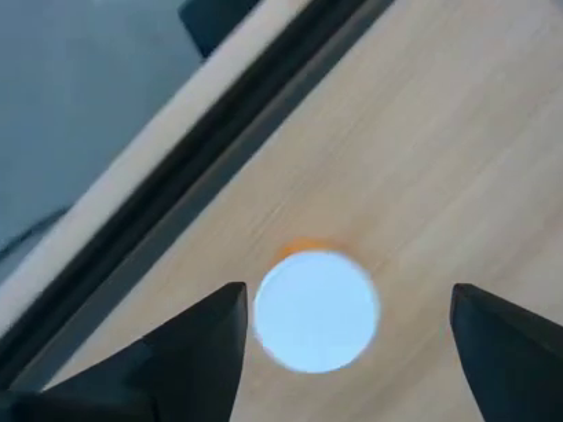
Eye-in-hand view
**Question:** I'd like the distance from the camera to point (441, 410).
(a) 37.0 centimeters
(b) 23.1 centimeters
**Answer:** (b) 23.1 centimeters

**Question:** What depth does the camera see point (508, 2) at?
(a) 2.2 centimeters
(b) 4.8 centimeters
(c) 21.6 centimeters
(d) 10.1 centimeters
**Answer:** (c) 21.6 centimeters

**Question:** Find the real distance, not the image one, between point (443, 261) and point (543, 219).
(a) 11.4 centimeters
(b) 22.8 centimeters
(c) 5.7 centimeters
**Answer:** (c) 5.7 centimeters

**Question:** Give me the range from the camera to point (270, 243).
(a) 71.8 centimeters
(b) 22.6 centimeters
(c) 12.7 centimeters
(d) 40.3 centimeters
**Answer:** (b) 22.6 centimeters

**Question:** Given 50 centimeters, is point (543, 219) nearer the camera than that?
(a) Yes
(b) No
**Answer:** (a) Yes

